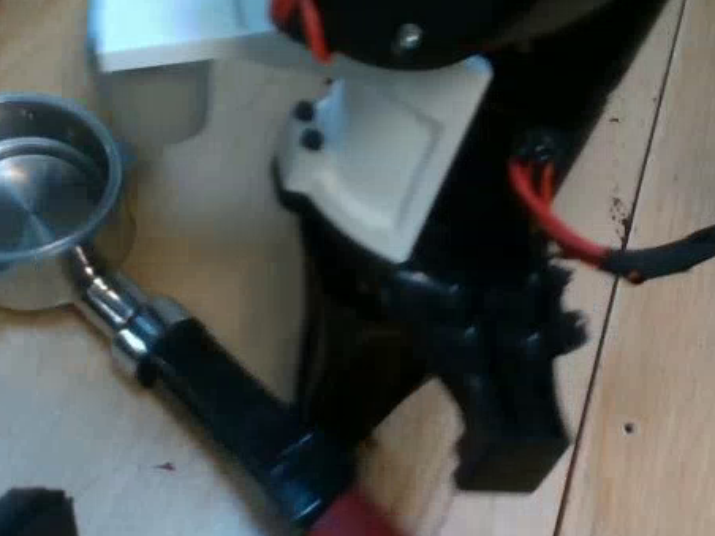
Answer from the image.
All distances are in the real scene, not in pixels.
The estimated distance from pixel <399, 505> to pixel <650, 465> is 0.09 meters.
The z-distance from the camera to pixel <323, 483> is 0.27 meters.
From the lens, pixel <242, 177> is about 0.34 meters away.
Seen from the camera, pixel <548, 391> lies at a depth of 0.20 meters.
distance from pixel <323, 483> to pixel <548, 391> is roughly 0.09 meters
